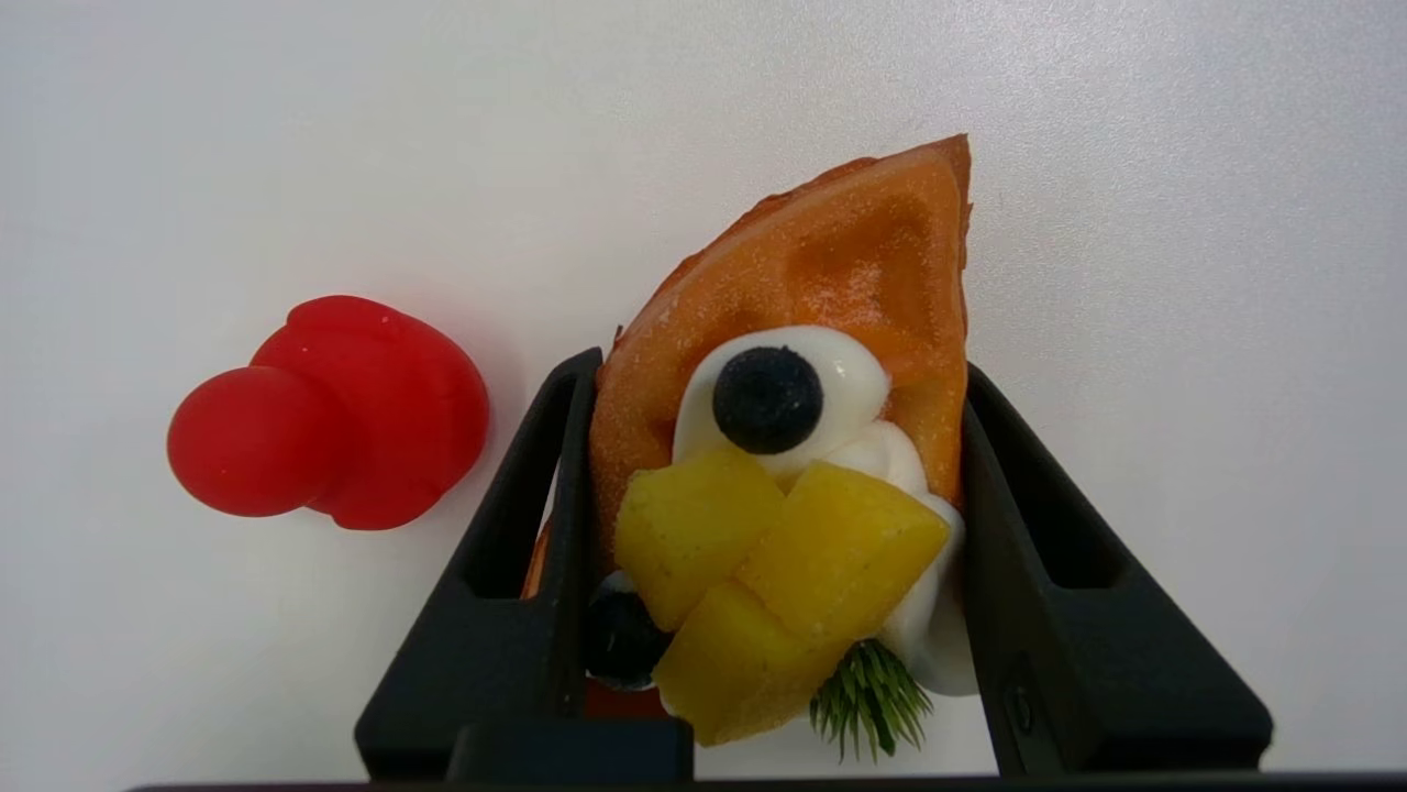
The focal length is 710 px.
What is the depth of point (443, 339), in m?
0.137
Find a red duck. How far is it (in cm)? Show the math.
Position in the image: (329, 430)
Opposite edges: (264, 345), (408, 522)
Apparent size = √((408 - 264)² + (522 - 345)²) = 228 px
True size ≈ 4.2 cm
Distance from the camera = focal length × true size / apparent size = 710 × 4.2 / 228 = 13.1 cm
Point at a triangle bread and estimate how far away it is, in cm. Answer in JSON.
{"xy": [820, 330], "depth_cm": 9.8}
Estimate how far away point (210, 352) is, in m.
0.156
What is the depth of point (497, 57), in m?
0.137
